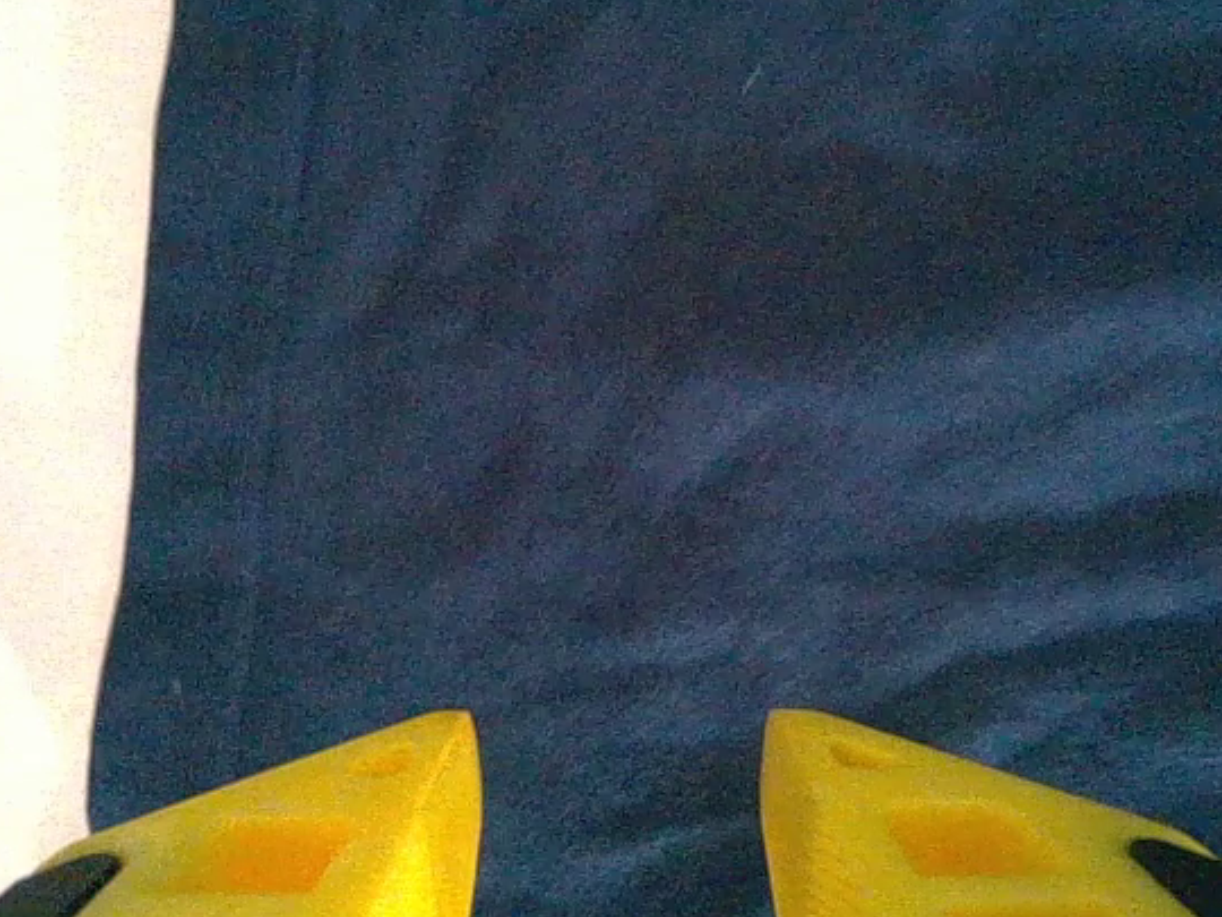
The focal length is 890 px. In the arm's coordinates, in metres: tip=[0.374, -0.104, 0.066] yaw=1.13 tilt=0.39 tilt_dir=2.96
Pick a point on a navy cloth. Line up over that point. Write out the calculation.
Navy cloth: at (704, 309)
Where the gripper would land: (645, 640)
Offset right in the image ≈ 0.009 m
Offset up in the image ≈ 0.049 m
Image right, in the arm's axes = (cos(yaw), sin(yaw)) = (cos(1.13), sin(1.13)) = (0.427, 0.904)
Image up, in the arm's axes = (-sin(yaw), cos(yaw)) = (-0.904, 0.427)
Move = offset right × image right + offset up × image up = 0.009 × (0.427, 0.904) + 0.049 × (-0.904, 0.427) = (-0.040, 0.029) m
Goal = tip + move = (0.374, -0.104) + (-0.040, 0.029) = (0.334, -0.075) m
Length of the move = √((-0.040)² + 0.029²) = 0.049 m
Lined up before the move (within 0.02 m)? 0.049 ≥ 0.02, so no
